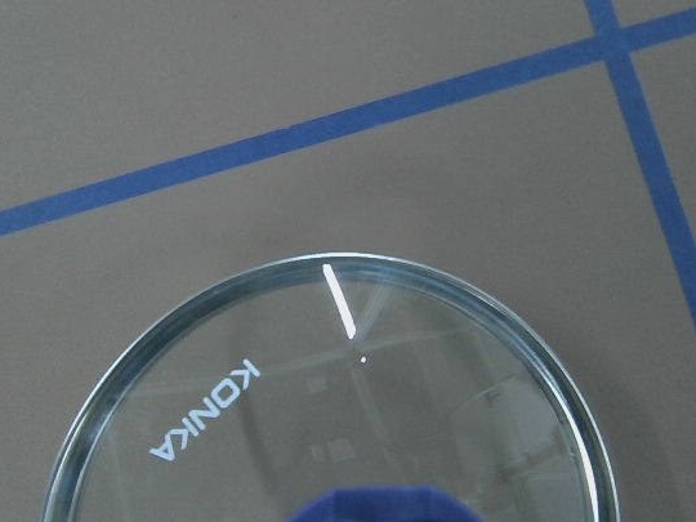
- So how far away from us is the point at (x=547, y=154) in this picture? Use mm.
= 233
- Depth reading at the point at (x=303, y=512)? Use mm.
= 172
- The point at (x=414, y=231) is how far from the point at (x=21, y=102)? Use mm.
= 170
- Any idea how far the point at (x=557, y=154) is from the point at (x=259, y=108)? Use mm.
= 118
- What distance is the point at (x=21, y=102) from the camera at? Use mm.
= 243
- More than 100 mm between the camera and the point at (x=259, y=108)?
= Yes
